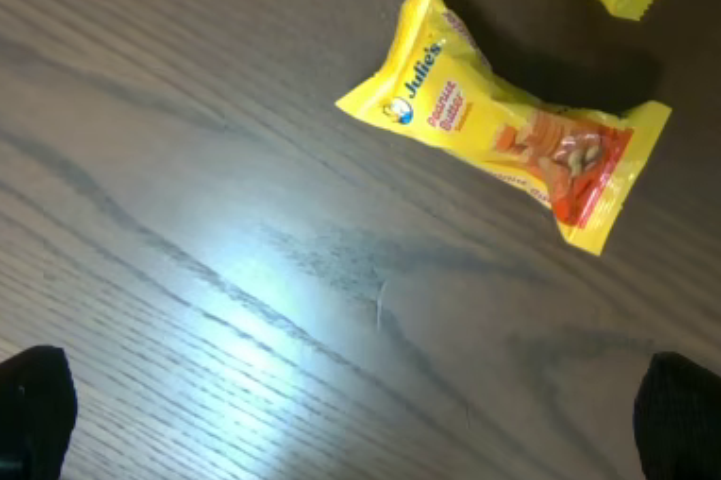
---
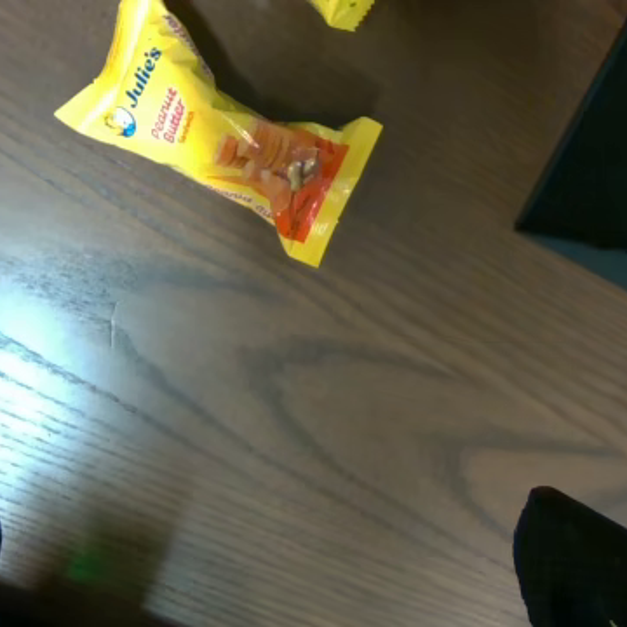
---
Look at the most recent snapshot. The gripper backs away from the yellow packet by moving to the right.
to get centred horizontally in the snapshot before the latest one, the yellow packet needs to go left.
